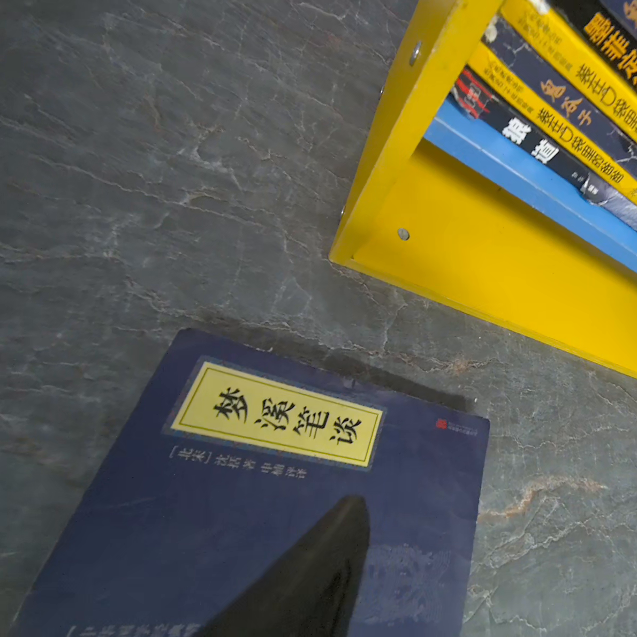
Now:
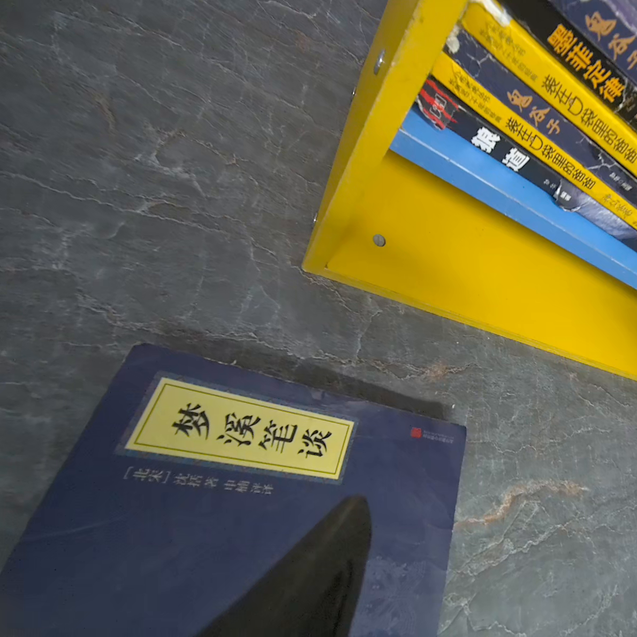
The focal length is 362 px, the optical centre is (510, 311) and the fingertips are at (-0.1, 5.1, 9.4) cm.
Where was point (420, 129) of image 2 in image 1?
[454, 118]
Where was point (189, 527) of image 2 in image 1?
[229, 507]
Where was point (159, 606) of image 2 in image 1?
[201, 581]
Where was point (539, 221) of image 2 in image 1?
[567, 214]
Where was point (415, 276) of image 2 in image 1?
[438, 271]
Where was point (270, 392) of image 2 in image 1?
[304, 379]
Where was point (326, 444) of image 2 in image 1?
[356, 431]
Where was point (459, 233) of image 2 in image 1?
[481, 230]
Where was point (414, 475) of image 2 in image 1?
[439, 466]
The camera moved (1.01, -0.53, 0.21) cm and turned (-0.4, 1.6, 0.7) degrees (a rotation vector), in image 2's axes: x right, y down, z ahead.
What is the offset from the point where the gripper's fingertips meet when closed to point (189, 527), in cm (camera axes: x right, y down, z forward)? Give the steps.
Same point in image 1: (229, 507)
Lens distortion: small
With the camera's turn undone = (229, 507) rotated by (0.4, -1.6, -0.7) degrees = (216, 512)
Disparity in x = 216 - 189 = 27 px
Pixels from centre = 216 - 510 = -294 px
Depth = (focal length · move right - pixels from centre · move ahead) / disparity = (362 · 1.01 - (-294) · 0.21) / 27 = (365.62 - (-61.74)) / 27 = 427.36 / 27 = 15.8 cm
Right of the camera ≈ -14.1 cm
Down from the camera ≈ 8.8 cm
From the fingertips = (right, down, depth) - fingertips = (-14.1, 8.8, 15.8) - (-0.1, 5.1, 9.4) = (-14.0, 3.7, 6.4) cm
Between the fingers? no
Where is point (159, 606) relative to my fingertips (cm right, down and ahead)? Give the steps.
Same point in image 1: (201, 581)
Lens distortion: small
With the camera's turn undone = (201, 581) rotated by (0.4, -1.6, -0.7) degrees = (188, 588)
Disparity in x = 188 - 159 = 29 px
Pixels from centre = 188 - 510 = -322 px
Depth = (focal length · move right - pixels from centre · move ahead) / disparity = (362 · 1.01 - (-322) · 0.21) / 29 = (365.62 - (-67.62)) / 29 = 433.24 / 29 = 14.9 cm
Right of the camera ≈ -14.5 cm
Down from the camera ≈ 11.4 cm
From the fingertips = (right, down, depth) - fingertips = (-14.5, 11.4, 14.9) - (-0.1, 5.1, 9.4) = (-14.4, 6.3, 5.5) cm
Between the fingers? no
